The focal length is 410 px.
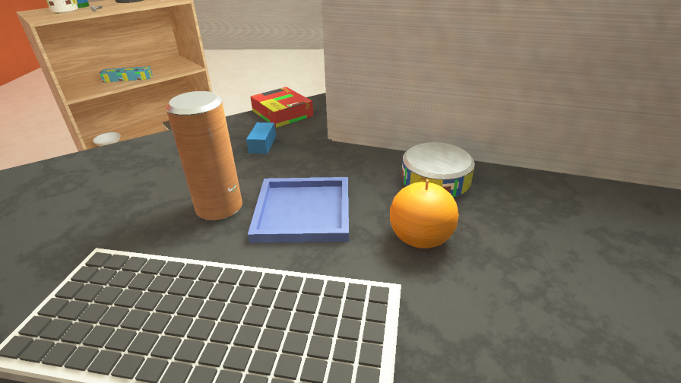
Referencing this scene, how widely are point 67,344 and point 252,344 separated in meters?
0.141

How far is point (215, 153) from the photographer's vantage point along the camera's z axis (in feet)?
1.335

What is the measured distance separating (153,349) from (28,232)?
26.0 cm

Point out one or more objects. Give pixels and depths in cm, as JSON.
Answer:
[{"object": "box", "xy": [282, 106], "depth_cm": 64.6}, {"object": "can", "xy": [438, 166], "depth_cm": 47.1}, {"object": "keyboard", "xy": [204, 325], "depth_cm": 31.8}, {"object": "tray", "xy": [301, 210], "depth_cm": 46.1}]

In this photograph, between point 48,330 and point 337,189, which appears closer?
point 48,330

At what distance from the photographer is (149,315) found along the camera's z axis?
0.331m

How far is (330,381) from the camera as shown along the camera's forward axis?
0.278m

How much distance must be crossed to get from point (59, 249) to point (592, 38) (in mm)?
599

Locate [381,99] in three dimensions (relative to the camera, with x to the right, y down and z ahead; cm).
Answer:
(5.4, -12.4, 54.4)

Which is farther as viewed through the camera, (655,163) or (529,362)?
(655,163)

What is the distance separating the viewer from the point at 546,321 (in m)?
0.334

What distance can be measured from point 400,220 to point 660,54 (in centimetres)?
32.1

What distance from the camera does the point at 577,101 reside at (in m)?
0.467

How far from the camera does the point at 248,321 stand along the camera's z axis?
32.1 cm

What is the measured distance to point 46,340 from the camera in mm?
314

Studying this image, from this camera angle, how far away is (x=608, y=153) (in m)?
0.486

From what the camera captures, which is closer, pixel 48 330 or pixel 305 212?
pixel 48 330

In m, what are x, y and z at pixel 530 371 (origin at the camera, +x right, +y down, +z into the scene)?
(0.139, 0.132, 0.299)
